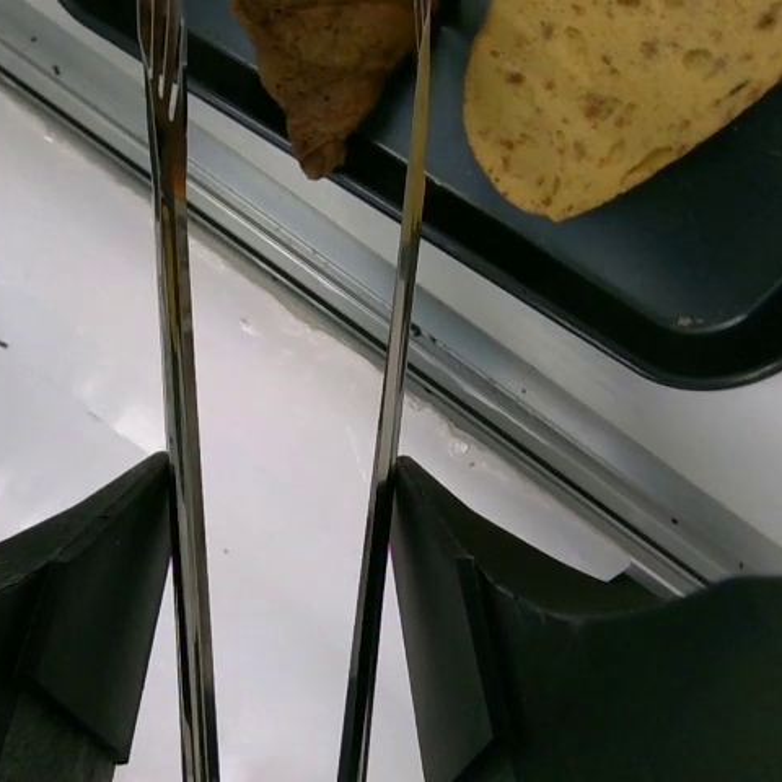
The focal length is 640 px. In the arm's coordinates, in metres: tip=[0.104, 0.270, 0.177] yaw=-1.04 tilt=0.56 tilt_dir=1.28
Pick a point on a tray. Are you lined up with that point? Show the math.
Tray: pixel (685, 277)
Going straight down, the gripper lands at: (438, 278)
Offset right in the picture ≈ 0.095 m
Offset up in the picture ≈ 0.012 m
Picture right, in the arm's axes = (cos(yaw), sin(yaw)) = (cos(-1.04), sin(-1.04)) = (0.506, -0.862)
Picture up, in the arm's axes = (-sin(yaw), cos(yaw)) = (0.862, 0.506)
Move = offset right × picture right + offset up × picture up = 0.095 × (0.506, -0.862) + 0.012 × (0.862, 0.506) = (0.058, -0.076) m
Goal = tip + move = (0.104, 0.270) + (0.058, -0.076) = (0.162, 0.194) m
Distance to move = √(0.058² + (-0.076)²) = 0.096 m
Lined up (within 0.02 m)? 0.096 ≥ 0.02, so no
